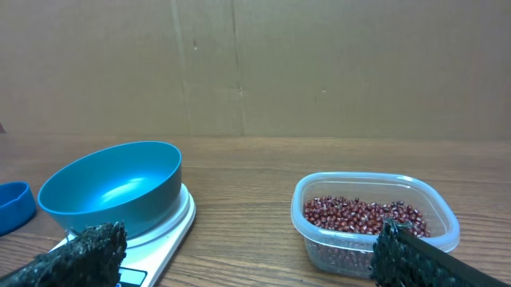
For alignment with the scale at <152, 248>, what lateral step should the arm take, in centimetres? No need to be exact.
Maybe 12 cm to the left.
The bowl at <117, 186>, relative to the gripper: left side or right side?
From what I can see, left.
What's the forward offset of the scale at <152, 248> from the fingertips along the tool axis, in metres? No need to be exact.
Approx. 0.16 m.
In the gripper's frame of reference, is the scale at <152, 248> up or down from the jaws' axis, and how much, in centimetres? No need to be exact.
Move 18 cm down.
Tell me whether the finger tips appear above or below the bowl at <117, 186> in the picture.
In the picture, the finger tips are below the bowl at <117, 186>.
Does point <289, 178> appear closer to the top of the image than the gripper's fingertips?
Yes.
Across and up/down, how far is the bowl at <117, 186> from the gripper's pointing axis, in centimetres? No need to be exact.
Move the gripper 21 cm to the left and 15 cm down.
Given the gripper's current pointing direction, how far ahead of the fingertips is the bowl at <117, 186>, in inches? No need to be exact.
About 10 in.
